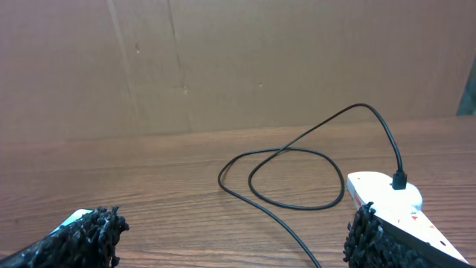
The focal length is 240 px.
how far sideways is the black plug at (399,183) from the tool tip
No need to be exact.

From here, 0.20 m right.

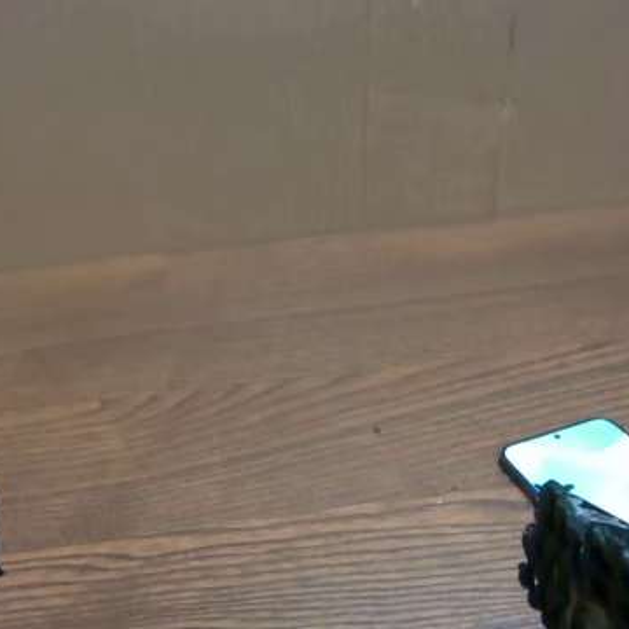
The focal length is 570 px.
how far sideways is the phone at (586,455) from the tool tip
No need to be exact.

From here, 0.17 m right.

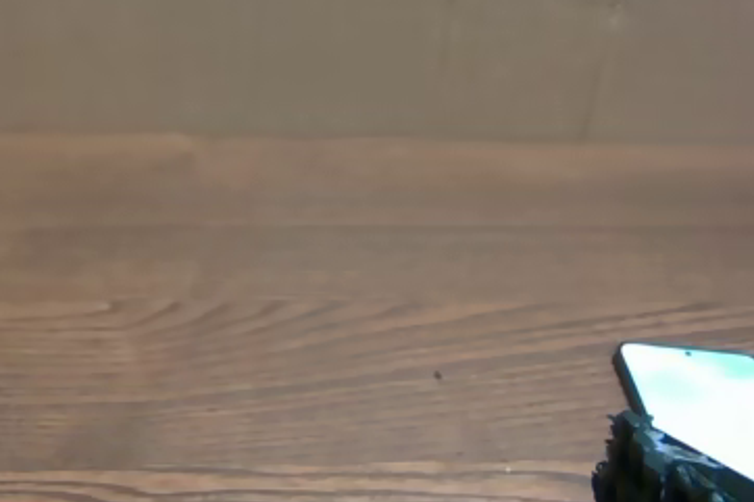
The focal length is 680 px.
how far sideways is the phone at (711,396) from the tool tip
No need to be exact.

From here, 0.21 m right.

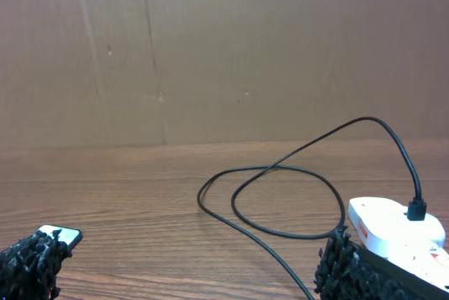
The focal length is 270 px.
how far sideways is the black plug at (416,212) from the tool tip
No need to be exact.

From here, 0.23 m right.

